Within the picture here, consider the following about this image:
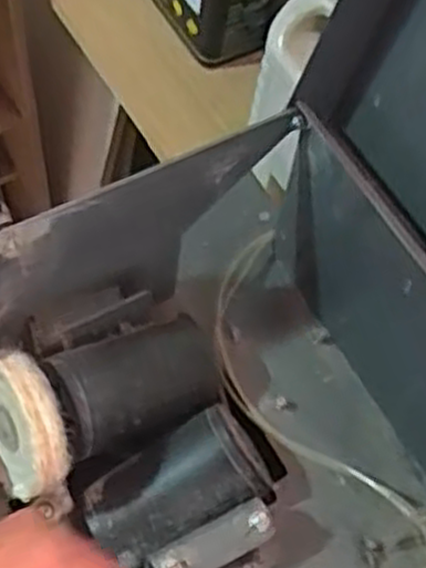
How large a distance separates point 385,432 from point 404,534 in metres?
0.079

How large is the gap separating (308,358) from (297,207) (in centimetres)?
12.2

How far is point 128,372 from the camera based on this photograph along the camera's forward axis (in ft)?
1.952

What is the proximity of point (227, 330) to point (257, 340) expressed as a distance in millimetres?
26

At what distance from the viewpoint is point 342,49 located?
54.4cm

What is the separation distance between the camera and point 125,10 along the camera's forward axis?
105.9 cm

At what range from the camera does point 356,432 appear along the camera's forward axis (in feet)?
2.172

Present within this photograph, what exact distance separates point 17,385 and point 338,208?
247 mm

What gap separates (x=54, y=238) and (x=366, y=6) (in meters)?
0.235

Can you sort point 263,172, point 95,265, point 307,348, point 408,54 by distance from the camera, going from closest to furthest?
point 408,54 → point 95,265 → point 307,348 → point 263,172

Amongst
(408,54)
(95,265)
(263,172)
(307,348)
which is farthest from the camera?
(263,172)

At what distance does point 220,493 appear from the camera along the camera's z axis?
589 mm

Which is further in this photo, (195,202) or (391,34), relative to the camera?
(195,202)

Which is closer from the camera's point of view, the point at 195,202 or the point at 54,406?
the point at 54,406

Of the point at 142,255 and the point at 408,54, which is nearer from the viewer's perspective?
the point at 408,54

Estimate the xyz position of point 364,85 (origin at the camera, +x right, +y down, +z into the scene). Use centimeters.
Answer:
(9.7, -12.8, 56.5)

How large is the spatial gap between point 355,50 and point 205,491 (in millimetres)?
309

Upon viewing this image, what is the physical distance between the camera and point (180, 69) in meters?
1.111

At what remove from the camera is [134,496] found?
0.603m

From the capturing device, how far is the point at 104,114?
1165 millimetres

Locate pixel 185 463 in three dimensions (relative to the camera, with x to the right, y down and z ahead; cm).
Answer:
(-2.0, 12.9, 60.2)

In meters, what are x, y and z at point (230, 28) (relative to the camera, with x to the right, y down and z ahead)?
(0.018, -0.278, 0.944)

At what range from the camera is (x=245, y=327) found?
692 mm
